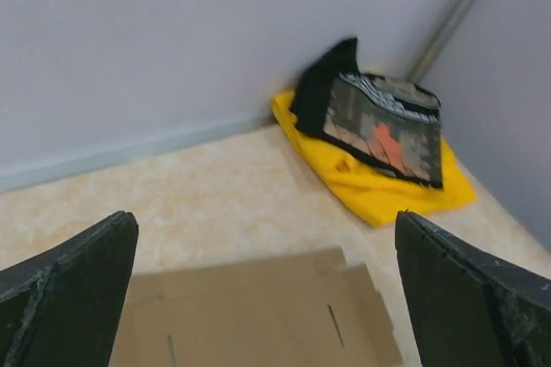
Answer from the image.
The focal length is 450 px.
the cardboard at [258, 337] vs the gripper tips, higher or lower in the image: lower
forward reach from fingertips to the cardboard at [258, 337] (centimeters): 10
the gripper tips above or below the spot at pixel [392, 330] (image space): above
